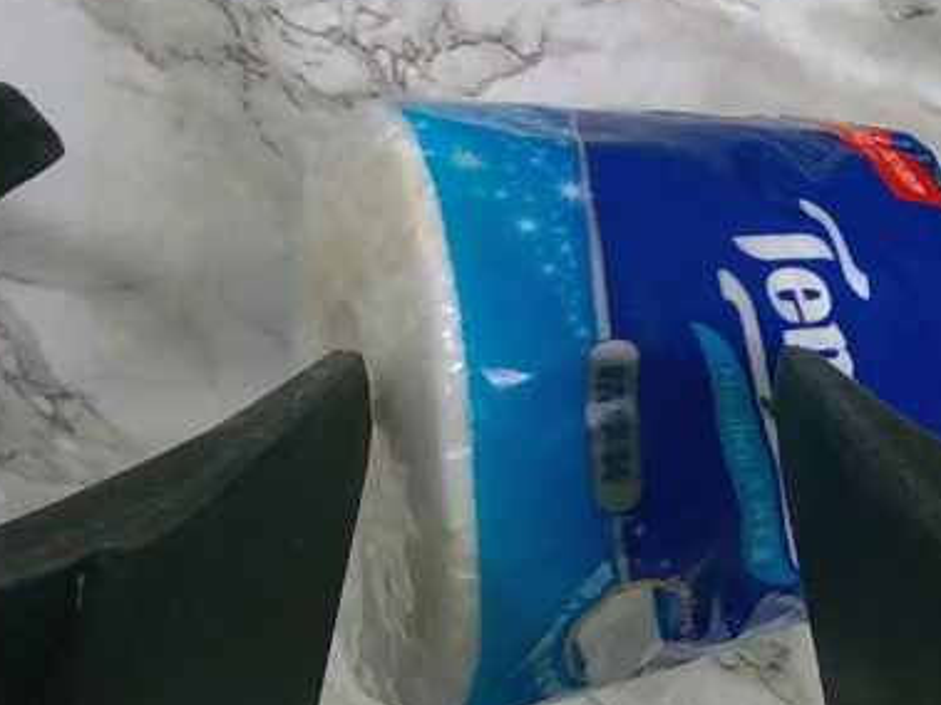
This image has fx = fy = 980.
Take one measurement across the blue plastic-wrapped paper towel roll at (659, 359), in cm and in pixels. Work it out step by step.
Actual span ≈ 8.7 cm
Edges: (624, 116), (701, 651)
Span in the image = √((701 − 624)² + (651 − 116)²) = 541 px
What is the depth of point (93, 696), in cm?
6.7
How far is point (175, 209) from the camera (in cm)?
26.7
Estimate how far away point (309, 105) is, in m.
0.27
